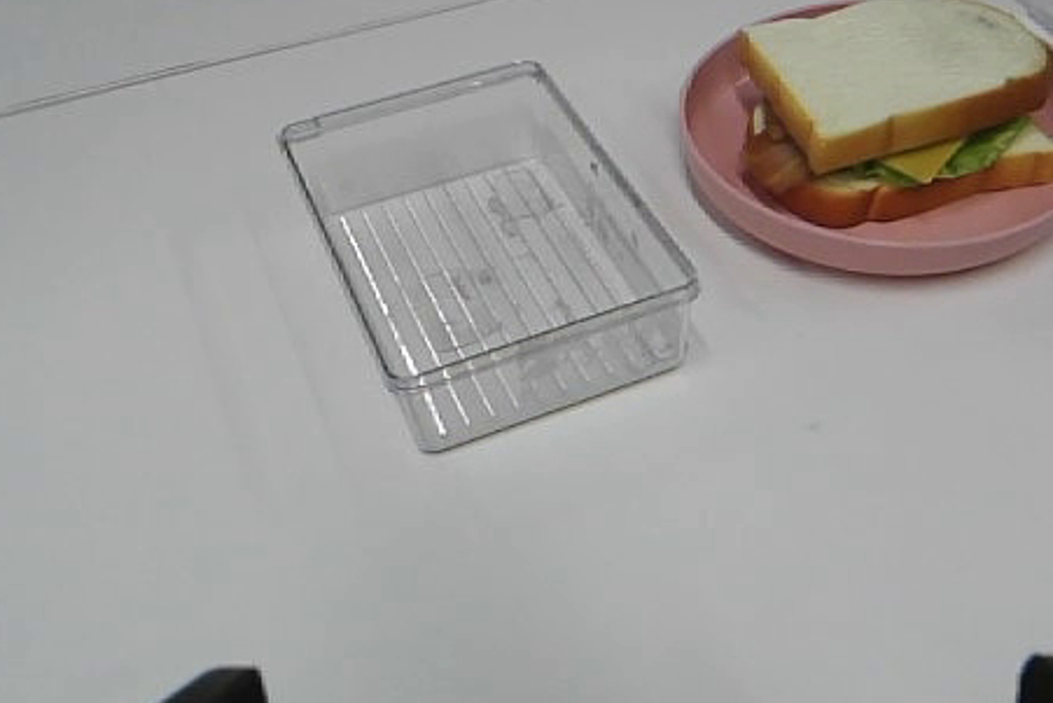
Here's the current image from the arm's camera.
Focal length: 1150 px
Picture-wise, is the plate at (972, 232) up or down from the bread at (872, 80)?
Down

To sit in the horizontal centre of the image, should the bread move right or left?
Left

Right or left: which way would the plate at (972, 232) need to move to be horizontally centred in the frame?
Left

